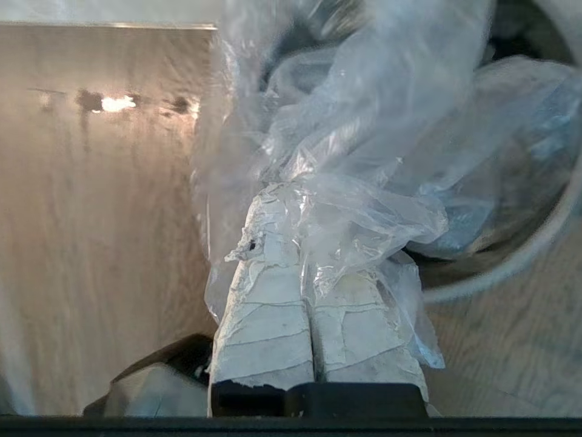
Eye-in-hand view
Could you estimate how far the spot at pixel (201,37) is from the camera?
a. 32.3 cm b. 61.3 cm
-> b. 61.3 cm
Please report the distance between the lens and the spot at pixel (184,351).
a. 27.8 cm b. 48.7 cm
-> b. 48.7 cm
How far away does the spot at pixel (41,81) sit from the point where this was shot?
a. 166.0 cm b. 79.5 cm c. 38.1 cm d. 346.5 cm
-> b. 79.5 cm
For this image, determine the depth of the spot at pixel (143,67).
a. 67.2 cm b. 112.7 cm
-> a. 67.2 cm
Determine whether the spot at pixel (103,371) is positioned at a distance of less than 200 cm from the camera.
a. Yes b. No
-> a. Yes
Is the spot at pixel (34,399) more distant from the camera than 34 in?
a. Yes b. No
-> a. Yes
